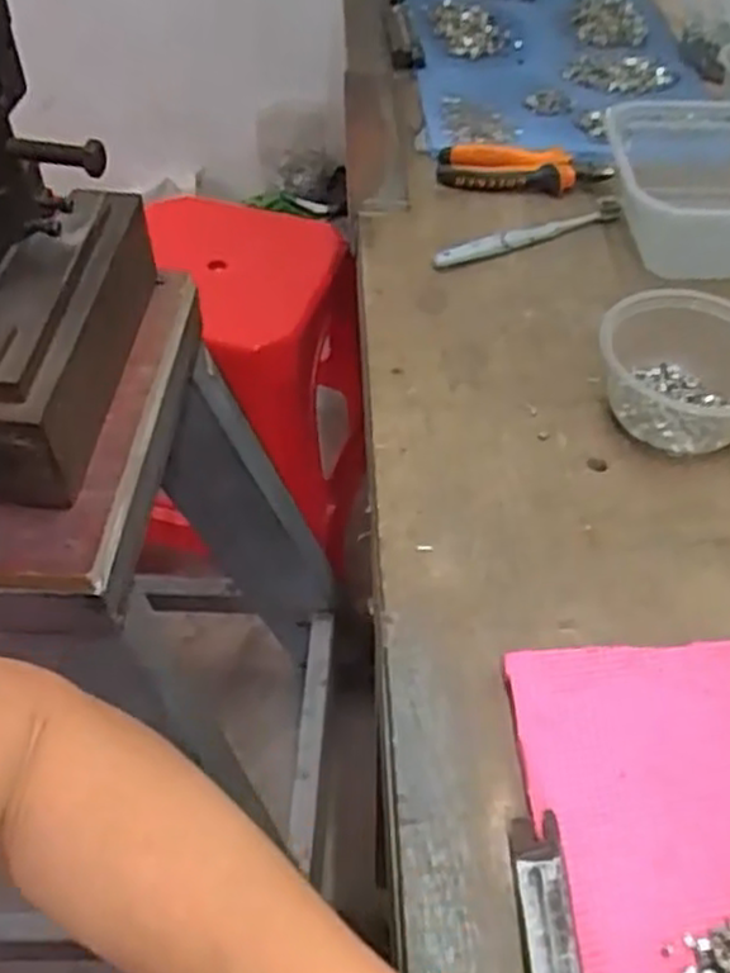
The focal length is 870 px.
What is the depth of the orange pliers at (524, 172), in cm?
75.4
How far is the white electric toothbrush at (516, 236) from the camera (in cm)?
69.9
